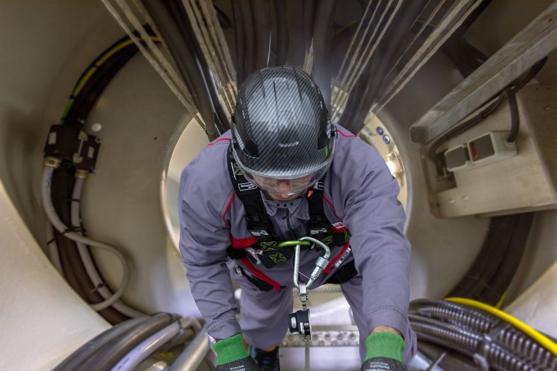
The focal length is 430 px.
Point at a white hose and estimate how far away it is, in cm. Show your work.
Pixel: (81, 238)
Edges: (42, 170), (122, 292)
Size in pixels = √((122 − 42)² + (292 − 170)²) = 146 px
Actual size ≈ 52.3 cm
Distance from the camera = focal length × actual size ÷ size in pixels = 430 × 52.3 ÷ 146 = 154.0 cm
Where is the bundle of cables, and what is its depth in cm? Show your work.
Pixel: (71, 189)
Edges: (82, 297), (105, 49)
Size in pixels = √((105 − 82)² + (297 − 49)²) = 249 px
Actual size ≈ 93.9 cm
Distance from the camera = focal length × actual size ÷ size in pixels = 430 × 93.9 ÷ 249 = 162.2 cm
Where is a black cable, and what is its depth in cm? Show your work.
Pixel: (488, 112)
Edges: (429, 157), (546, 60)
Size in pixels = √((546 − 429)² + (157 − 60)²) = 152 px
Actual size ≈ 51.8 cm
Distance from the camera = focal length × actual size ÷ size in pixels = 430 × 51.8 ÷ 152 = 146.5 cm
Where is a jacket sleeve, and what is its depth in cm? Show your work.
Pixel: (378, 237)
Edges: (358, 140), (403, 335)
Size in pixels = √((403 − 358)² + (335 − 140)²) = 200 px
Actual size ≈ 45.5 cm
Distance from the camera = focal length × actual size ÷ size in pixels = 430 × 45.5 ÷ 200 = 97.8 cm
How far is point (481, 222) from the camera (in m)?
1.76
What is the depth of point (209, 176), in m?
1.07
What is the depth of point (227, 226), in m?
1.12
